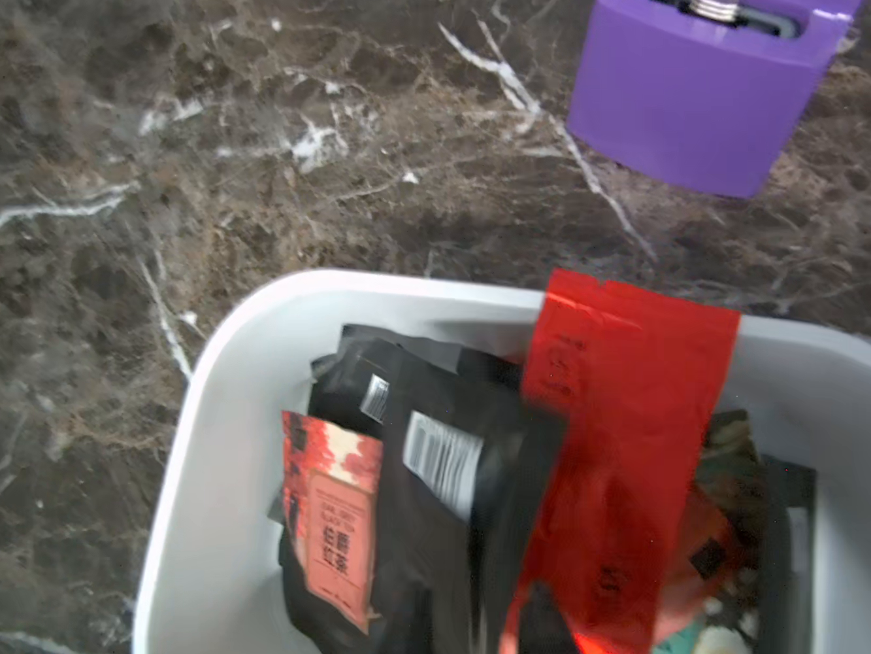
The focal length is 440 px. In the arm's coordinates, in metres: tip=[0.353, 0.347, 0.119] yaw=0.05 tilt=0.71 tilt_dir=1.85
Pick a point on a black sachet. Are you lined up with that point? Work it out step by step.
Black sachet: pixel (459, 487)
Where the gripper would land, going straight down: (488, 568)
Gap right in the image ~ -0.008 m
Gap up in the image ~ 0.019 m
Image right, in the arm's axes = (cos(yaw), sin(yaw)) = (cos(0.05), sin(0.05)) = (0.999, 0.050)
Image up, in the arm's axes = (-sin(yaw), cos(yaw)) = (-0.050, 0.999)
Move = gap right * image right + gap up * image up = -0.008 * (0.999, 0.050) + 0.019 * (-0.050, 0.999) = (-0.009, 0.019) m
Target = tip + move = (0.353, 0.347) + (-0.009, 0.019) = (0.344, 0.366) m
Length of the move = sqrt((-0.009)**2 + 0.019**2) = 0.021 m
Lined up (within 0.02 m)? 0.021 >= 0.02, so no
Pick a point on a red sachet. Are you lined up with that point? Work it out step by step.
Red sachet: pixel (628, 417)
Where the gripper would land, going straight down: (488, 568)
Gap right in the image ~ 0.039 m
Gap up in the image ~ 0.038 m
Image right, in the arm's axes = (cos(yaw), sin(yaw)) = (cos(0.05), sin(0.05)) = (0.999, 0.050)
Image up, in the arm's axes = (-sin(yaw), cos(yaw)) = (-0.050, 0.999)
Move = gap right * image right + gap up * image up = 0.039 * (0.999, 0.050) + 0.038 * (-0.050, 0.999) = (0.037, 0.040) m
Target = tip + move = (0.353, 0.347) + (0.037, 0.040) = (0.390, 0.387) m
Length of the move = sqrt(0.037**2 + 0.040**2) = 0.054 m
Lined up (within 0.02 m)? 0.054 >= 0.02, so no
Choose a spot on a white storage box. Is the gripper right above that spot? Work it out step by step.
White storage box: pixel (230, 377)
Where the gripper would land, going straight down: (488, 568)
Gap right in the image ~ -0.100 m
Gap up in the image ~ 0.054 m
Image right, in the arm's axes = (cos(yaw), sin(yaw)) = (cos(0.05), sin(0.05)) = (0.999, 0.050)
Image up, in the arm's axes = (-sin(yaw), cos(yaw)) = (-0.050, 0.999)
Move = gap right * image right + gap up * image up = -0.100 * (0.999, 0.050) + 0.054 * (-0.050, 0.999) = (-0.103, 0.049) m
Target = tip + move = (0.353, 0.347) + (-0.103, 0.049) = (0.250, 0.396) m
Length of the move = sqrt((-0.103)**2 + 0.049**2) = 0.114 m
Lined up (within 0.02 m)? 0.114 >= 0.02, so no
